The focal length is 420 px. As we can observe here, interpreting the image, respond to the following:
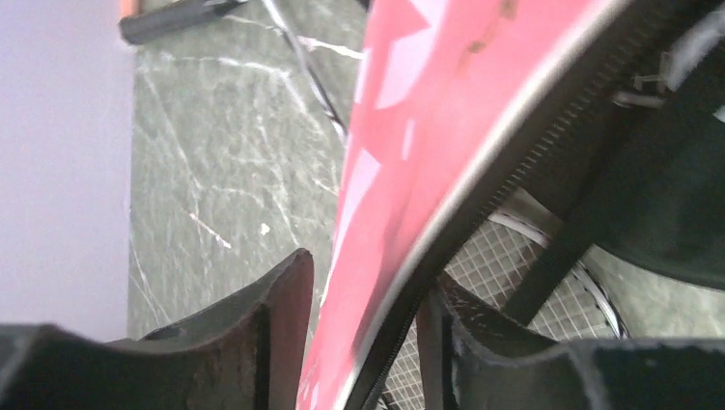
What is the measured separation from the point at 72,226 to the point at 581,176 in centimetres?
59.3

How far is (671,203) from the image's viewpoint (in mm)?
189

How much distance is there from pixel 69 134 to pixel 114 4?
0.159 m

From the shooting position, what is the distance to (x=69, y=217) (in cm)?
54.0

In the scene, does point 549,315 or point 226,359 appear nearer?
point 226,359

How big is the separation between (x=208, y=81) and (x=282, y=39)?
11.7 centimetres

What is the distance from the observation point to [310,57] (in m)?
0.340

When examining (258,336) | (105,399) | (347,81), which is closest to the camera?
(105,399)

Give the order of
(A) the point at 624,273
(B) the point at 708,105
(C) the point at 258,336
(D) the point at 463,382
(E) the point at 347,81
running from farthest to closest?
(E) the point at 347,81
(A) the point at 624,273
(B) the point at 708,105
(C) the point at 258,336
(D) the point at 463,382

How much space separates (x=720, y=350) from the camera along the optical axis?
3.2 centimetres

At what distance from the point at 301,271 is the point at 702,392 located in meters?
0.114

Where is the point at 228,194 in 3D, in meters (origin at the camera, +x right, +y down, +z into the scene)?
(-0.139, -0.011, 0.440)

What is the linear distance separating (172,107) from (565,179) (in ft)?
1.393

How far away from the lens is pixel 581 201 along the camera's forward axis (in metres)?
0.213

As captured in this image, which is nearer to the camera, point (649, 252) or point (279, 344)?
point (279, 344)

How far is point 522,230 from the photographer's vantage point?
0.836ft

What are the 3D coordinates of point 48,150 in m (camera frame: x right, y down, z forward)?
(-0.362, -0.063, 0.492)

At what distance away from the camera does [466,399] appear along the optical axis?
2.59 inches

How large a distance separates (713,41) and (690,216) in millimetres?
79

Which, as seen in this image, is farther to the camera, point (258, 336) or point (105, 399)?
point (258, 336)

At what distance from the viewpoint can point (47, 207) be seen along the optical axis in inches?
20.36

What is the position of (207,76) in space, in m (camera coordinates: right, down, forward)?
(-0.157, -0.130, 0.428)

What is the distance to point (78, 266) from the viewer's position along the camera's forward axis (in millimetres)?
575
